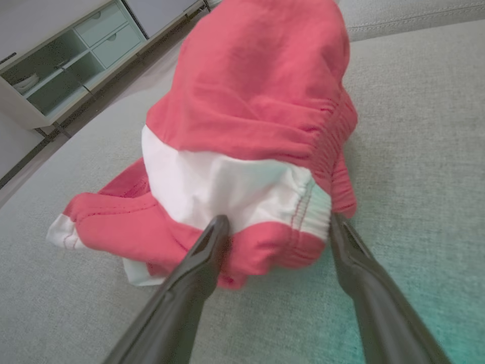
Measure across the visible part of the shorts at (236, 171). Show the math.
Real span ≈ 15.9 cm
Edge pixels: (156, 283), (343, 22)
Span in pixels = √((343 - 156)² + (283 - 22)²) = 321 px
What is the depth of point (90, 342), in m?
0.15
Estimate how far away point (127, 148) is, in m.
0.28
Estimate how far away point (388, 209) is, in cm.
12.1
